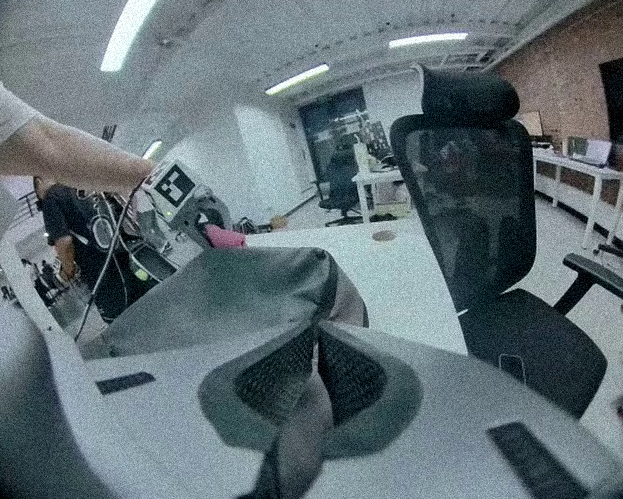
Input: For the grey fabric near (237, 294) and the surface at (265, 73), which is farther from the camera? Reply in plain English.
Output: The surface at (265, 73).
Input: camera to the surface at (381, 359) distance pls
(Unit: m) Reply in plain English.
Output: Roughly 0.06 metres from the viewpoint.
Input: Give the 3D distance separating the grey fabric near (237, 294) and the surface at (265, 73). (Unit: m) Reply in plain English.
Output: Just about 3.98 metres.
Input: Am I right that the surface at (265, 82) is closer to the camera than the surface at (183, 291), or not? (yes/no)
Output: No
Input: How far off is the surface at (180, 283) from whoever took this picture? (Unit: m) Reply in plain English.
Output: 0.25 metres.
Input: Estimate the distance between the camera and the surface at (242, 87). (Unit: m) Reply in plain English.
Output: It's about 2.49 metres away.
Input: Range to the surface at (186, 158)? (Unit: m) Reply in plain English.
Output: It's about 3.32 metres away.
